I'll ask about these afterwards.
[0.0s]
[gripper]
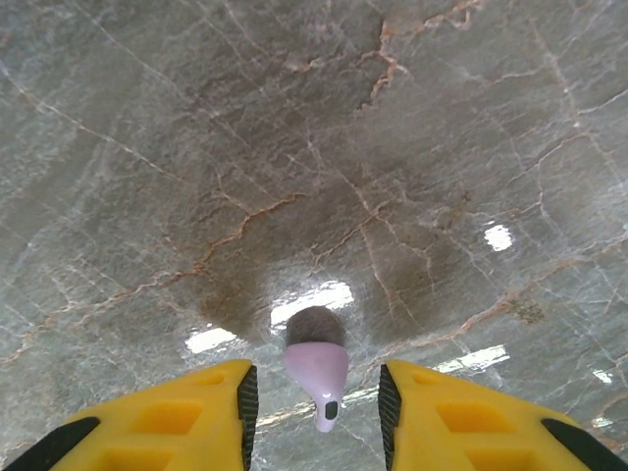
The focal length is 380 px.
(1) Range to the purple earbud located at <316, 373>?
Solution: 9.3 cm from the camera.
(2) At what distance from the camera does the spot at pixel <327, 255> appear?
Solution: It's roughly 9.1 cm from the lens.
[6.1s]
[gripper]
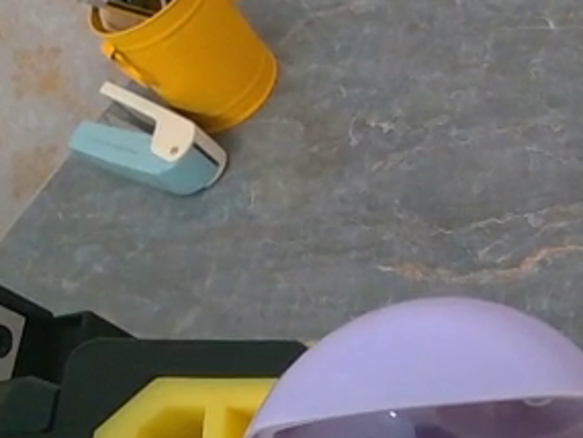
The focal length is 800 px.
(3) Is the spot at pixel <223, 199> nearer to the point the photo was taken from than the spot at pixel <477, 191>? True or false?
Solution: false
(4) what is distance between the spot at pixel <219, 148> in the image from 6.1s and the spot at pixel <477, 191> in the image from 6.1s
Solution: It comes to 21.7 cm.
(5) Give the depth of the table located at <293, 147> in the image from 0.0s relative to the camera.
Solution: About 8.0 cm.
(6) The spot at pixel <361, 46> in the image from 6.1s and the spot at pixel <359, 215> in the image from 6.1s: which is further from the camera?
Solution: The spot at pixel <361, 46> in the image from 6.1s, I'd say.
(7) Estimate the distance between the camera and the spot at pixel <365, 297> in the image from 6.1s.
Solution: It's about 49.8 cm away.
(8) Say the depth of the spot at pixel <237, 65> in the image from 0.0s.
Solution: 7.4 cm, roughly.
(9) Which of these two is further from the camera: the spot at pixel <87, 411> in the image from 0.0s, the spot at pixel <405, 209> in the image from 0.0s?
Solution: The spot at pixel <405, 209> in the image from 0.0s is the more distant one.
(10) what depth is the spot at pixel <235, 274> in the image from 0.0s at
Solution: Estimated at 9.3 cm.
